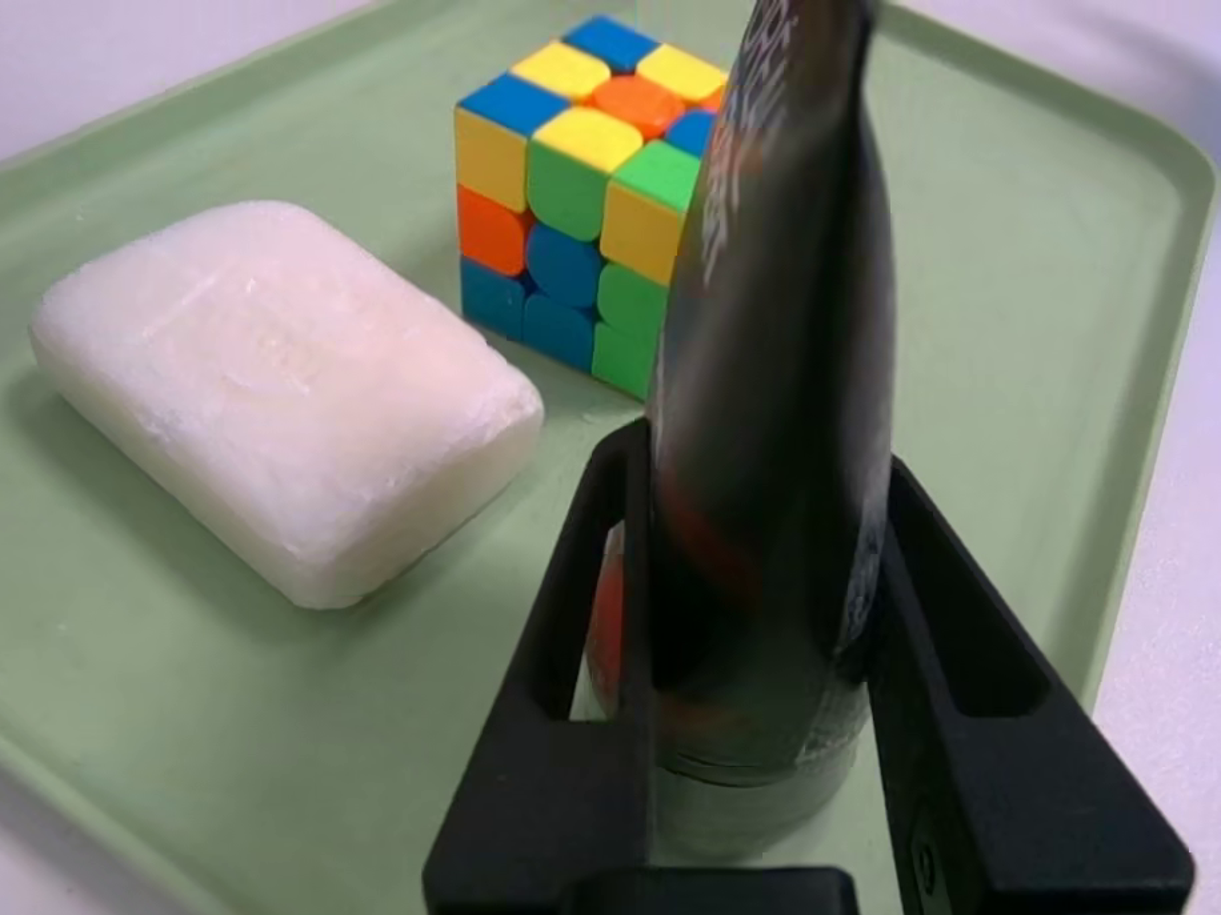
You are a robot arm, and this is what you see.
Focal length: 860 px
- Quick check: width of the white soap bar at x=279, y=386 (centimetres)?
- About 8.5 cm.
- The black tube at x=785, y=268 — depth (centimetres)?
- About 7.6 cm.
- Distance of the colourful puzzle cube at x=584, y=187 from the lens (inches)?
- About 6.6 in.
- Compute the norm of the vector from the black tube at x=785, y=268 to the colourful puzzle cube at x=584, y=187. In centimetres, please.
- About 10.4 cm.
